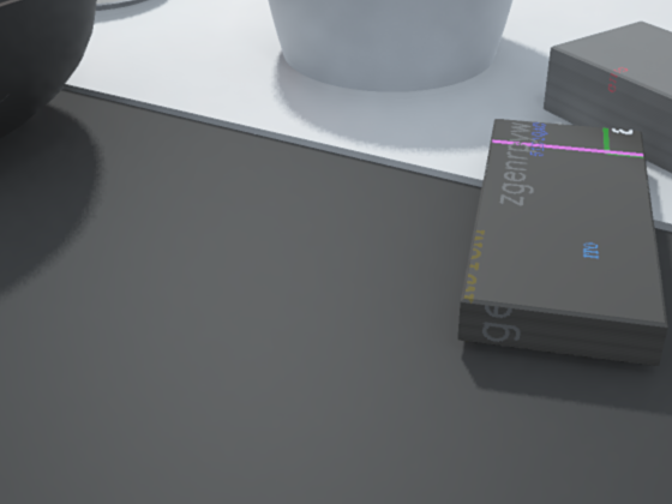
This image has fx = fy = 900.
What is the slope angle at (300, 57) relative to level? 77°.
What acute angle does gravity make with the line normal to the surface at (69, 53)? 72°.
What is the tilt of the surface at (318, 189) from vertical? 90°.
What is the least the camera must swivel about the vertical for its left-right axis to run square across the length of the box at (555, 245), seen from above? 14°.
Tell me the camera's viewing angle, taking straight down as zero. 56°.
